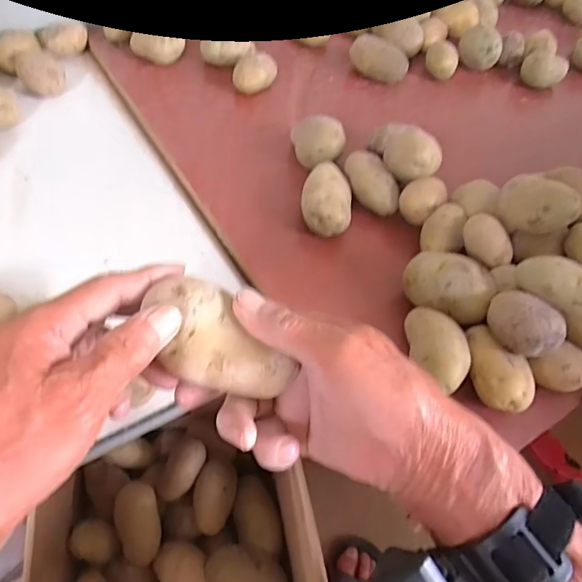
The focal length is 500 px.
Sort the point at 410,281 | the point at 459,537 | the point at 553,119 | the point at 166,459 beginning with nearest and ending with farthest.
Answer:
1. the point at 459,537
2. the point at 410,281
3. the point at 166,459
4. the point at 553,119

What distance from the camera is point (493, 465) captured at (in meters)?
0.246

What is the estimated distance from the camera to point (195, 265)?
20.52 inches

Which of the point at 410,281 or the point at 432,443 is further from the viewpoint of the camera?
the point at 410,281

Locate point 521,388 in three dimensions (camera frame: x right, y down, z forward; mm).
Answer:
(192, 81, 415)

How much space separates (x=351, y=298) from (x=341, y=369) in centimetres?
25.2

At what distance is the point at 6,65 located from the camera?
654mm

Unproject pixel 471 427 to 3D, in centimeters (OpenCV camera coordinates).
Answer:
(9.2, 7.0, 25.4)

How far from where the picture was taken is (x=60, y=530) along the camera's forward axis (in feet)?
1.889

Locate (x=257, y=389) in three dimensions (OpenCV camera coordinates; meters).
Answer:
(-0.019, 0.055, 0.281)

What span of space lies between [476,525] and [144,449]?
50.1cm

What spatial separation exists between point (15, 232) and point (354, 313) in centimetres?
36.4

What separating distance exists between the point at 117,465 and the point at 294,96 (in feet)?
1.778

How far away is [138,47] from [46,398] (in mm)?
606

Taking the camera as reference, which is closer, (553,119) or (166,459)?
(166,459)

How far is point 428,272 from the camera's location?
0.472 m

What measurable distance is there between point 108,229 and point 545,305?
43.7 cm

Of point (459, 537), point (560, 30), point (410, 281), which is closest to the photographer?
point (459, 537)

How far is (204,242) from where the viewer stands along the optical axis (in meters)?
0.537

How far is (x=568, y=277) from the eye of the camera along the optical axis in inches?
16.61

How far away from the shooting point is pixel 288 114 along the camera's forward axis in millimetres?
675

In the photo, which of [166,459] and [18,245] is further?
[166,459]

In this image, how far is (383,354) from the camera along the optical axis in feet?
0.863
